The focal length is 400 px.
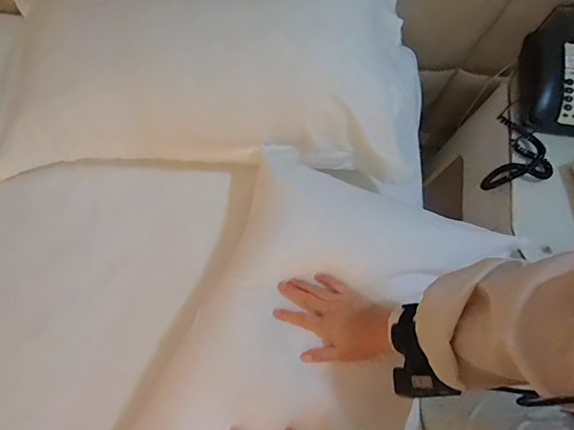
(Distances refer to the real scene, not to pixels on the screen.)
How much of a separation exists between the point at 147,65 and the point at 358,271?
1.841ft

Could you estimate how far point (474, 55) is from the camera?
1104mm

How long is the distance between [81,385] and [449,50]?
45.55 inches

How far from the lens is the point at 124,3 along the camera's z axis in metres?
0.74

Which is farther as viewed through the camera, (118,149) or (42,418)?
(118,149)

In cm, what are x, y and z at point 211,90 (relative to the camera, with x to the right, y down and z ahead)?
(-15.2, -24.7, 78.4)

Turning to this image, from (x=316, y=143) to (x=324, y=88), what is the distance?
0.10m

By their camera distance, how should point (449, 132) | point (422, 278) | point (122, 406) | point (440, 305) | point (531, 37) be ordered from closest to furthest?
point (440, 305) < point (422, 278) < point (122, 406) < point (531, 37) < point (449, 132)

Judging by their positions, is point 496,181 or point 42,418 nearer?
point 42,418

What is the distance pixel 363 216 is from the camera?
2.140 ft

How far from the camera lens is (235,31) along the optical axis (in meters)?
0.75

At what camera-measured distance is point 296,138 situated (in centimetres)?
75.6

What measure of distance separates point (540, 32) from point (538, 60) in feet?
0.18

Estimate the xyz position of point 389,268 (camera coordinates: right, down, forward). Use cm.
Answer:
(15.2, 8.2, 61.6)

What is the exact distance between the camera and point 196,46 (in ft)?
2.50

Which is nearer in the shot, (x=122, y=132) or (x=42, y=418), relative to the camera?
(x=42, y=418)

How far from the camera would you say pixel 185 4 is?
0.74 metres

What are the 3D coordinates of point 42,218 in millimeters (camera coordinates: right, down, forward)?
(-510, 7, 775)

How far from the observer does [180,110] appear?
2.609ft

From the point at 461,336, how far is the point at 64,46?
33.94 inches

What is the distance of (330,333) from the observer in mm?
565

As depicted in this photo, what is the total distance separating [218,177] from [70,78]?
36.3 cm

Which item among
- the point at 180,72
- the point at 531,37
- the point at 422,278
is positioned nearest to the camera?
the point at 422,278
